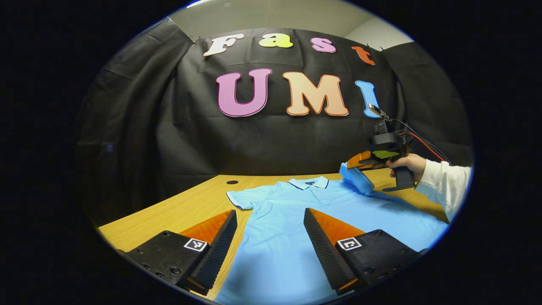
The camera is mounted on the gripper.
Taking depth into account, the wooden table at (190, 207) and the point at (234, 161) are 39 cm apart.
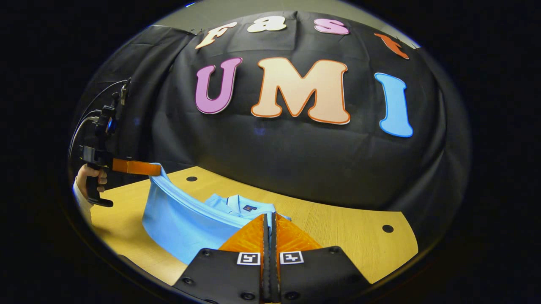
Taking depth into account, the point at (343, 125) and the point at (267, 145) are 29 cm apart.
